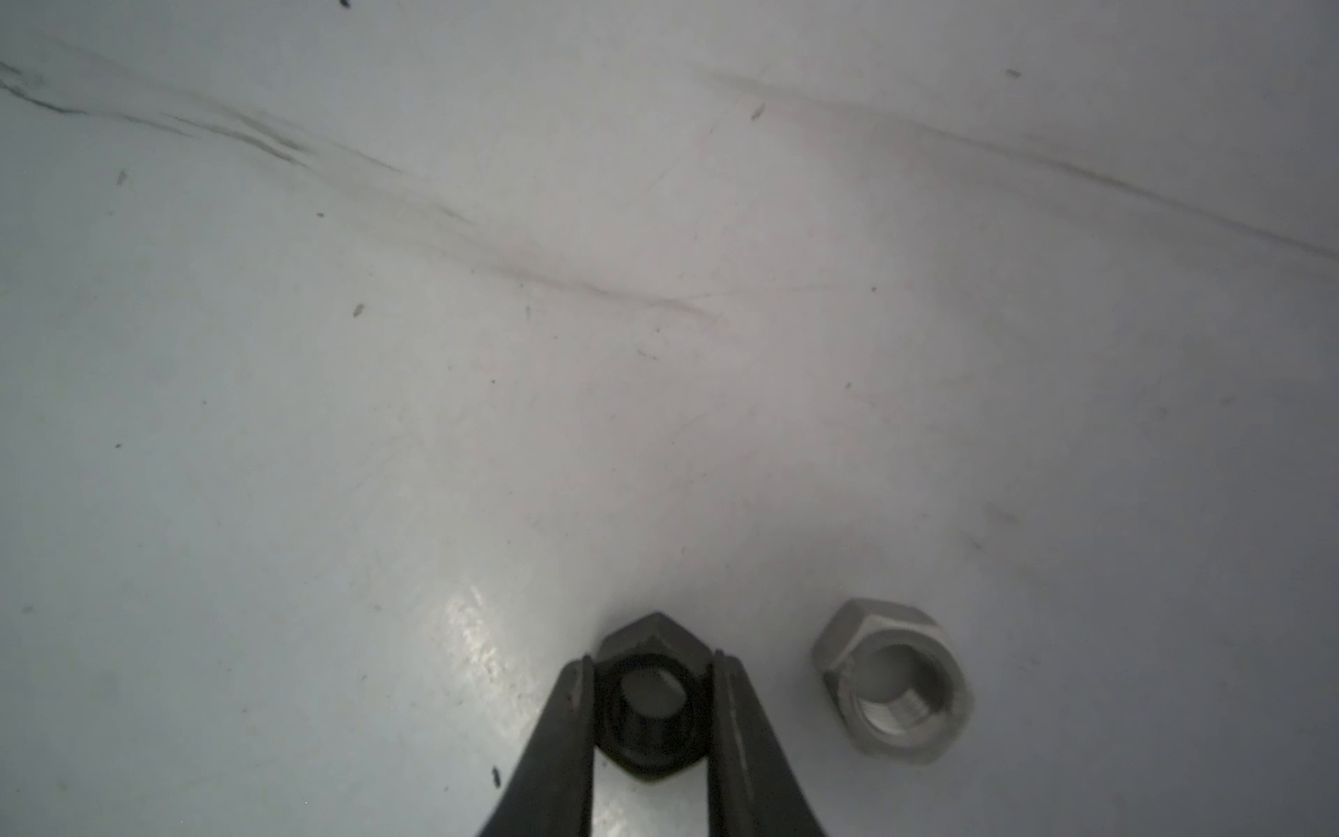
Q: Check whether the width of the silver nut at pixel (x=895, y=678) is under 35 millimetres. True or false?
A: true
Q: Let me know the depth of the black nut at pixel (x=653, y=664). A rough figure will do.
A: 9 centimetres
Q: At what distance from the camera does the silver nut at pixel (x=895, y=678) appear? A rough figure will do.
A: 9 centimetres
